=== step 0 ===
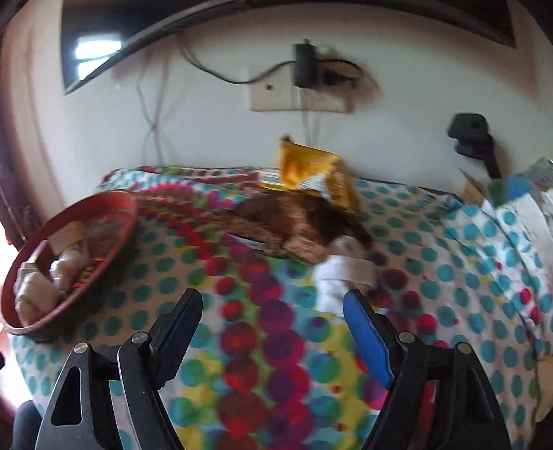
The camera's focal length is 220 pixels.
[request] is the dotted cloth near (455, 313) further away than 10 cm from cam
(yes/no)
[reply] Yes.
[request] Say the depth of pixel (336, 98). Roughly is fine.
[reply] 32 cm.
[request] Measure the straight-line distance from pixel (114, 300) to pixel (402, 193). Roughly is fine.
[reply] 44 cm.
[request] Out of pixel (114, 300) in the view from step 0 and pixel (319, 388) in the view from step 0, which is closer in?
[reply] Pixel (319, 388) in the view from step 0.
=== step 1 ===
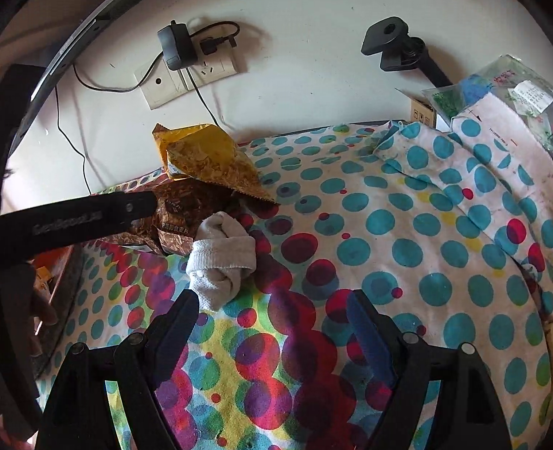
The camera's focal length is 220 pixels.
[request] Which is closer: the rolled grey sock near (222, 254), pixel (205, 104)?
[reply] The rolled grey sock near (222, 254).
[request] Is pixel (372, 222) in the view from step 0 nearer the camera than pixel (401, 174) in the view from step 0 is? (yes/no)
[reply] Yes.
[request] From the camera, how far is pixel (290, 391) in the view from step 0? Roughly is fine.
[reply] 12 cm.
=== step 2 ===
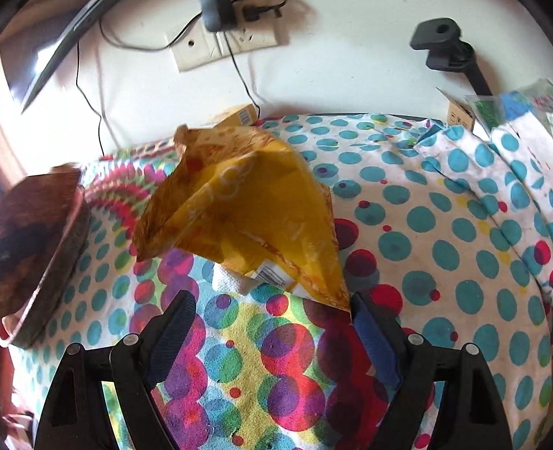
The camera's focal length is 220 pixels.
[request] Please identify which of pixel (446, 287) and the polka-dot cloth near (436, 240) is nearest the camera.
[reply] Pixel (446, 287).
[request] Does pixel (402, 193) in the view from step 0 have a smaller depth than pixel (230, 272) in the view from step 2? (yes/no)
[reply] No.
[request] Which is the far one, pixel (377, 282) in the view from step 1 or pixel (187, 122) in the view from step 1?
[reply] Pixel (187, 122) in the view from step 1.
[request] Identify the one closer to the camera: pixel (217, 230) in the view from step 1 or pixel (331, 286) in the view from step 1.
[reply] Pixel (331, 286) in the view from step 1.
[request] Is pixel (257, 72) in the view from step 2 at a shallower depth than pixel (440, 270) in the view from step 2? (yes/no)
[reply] No.
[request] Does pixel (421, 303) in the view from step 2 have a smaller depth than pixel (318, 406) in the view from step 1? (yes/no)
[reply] No.
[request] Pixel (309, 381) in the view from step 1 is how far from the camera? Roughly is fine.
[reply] 10 cm.
